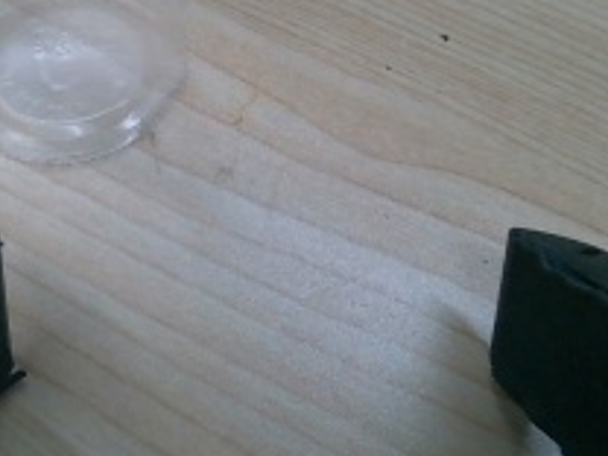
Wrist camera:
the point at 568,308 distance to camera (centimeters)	7.9
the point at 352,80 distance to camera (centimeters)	13.4
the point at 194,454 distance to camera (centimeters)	9.4
